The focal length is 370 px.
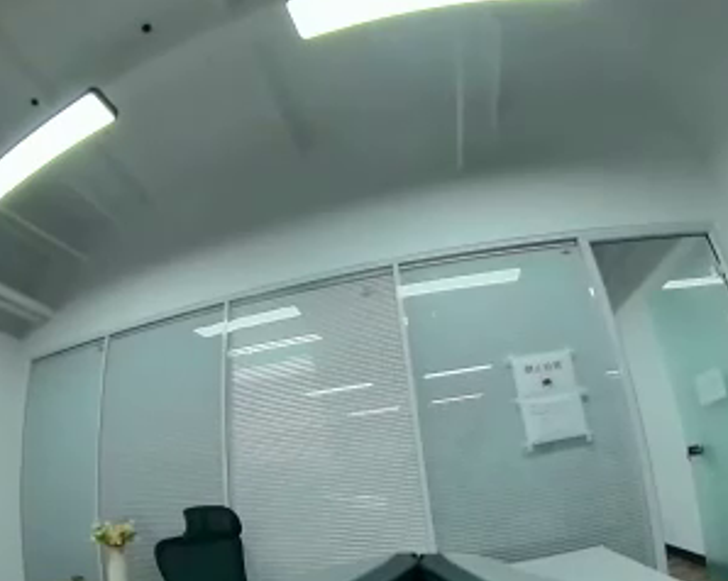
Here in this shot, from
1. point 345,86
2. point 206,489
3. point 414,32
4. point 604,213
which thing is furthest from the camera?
point 345,86

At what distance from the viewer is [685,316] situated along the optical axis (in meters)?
2.000

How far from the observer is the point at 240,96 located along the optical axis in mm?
2425

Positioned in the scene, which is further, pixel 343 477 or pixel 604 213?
pixel 604 213

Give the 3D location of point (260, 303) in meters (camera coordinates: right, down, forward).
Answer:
(-0.627, 0.070, 2.242)

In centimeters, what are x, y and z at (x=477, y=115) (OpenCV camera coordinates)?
(76.0, -125.8, 250.5)

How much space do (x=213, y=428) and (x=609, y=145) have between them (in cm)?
308.0

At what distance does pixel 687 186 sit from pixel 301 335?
8.691 ft

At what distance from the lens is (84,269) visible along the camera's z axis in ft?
9.518

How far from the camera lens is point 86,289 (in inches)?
109.52

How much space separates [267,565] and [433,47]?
3.128 m

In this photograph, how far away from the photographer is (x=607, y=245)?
1.925 metres

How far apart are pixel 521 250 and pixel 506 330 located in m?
0.503

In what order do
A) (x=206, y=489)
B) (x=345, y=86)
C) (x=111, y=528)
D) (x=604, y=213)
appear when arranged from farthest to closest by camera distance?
(x=345, y=86) > (x=604, y=213) > (x=206, y=489) > (x=111, y=528)

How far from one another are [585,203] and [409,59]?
1420 mm

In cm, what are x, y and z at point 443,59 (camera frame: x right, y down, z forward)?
(46.5, -151.1, 226.3)

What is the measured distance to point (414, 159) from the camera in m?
2.460

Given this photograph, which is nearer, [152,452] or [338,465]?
[338,465]

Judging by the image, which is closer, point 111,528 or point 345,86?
point 111,528

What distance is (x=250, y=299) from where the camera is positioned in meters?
2.277

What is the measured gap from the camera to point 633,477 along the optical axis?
1.305 meters

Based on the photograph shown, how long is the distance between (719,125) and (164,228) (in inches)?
159.02

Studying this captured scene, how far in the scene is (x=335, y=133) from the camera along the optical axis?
269.4 centimetres
